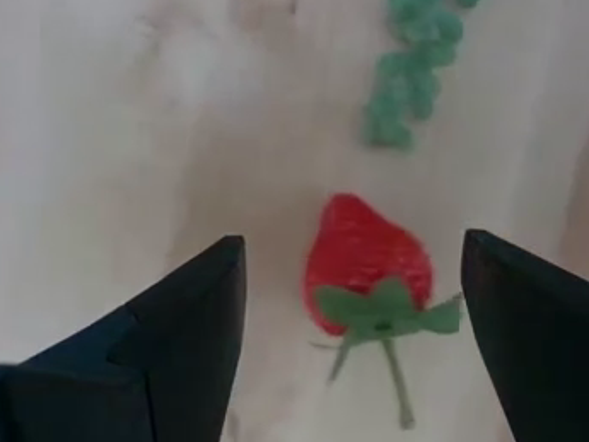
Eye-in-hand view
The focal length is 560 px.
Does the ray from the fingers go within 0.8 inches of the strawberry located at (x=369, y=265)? yes
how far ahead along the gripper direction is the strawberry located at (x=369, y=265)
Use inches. approx. 0.4 inches
